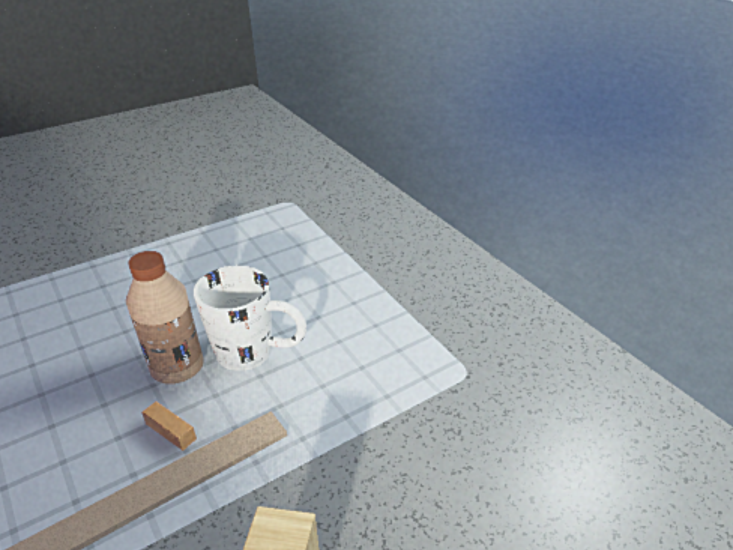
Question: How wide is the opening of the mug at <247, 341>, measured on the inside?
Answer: Around 6.5 cm

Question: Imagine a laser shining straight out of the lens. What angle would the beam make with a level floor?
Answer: Around 38°

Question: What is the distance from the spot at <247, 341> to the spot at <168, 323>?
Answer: Around 7.6 cm

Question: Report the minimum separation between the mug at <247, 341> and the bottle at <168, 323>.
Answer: Around 0.6 cm

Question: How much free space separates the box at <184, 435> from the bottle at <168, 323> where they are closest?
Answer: Around 3.8 cm

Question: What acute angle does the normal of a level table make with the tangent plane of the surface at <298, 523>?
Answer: Around 90°

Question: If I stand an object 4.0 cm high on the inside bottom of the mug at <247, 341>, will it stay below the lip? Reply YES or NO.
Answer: YES

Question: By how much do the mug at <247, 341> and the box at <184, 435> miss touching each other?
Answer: Around 7.6 cm

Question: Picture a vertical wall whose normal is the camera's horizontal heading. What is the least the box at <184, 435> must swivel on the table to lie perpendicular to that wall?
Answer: Around 53°

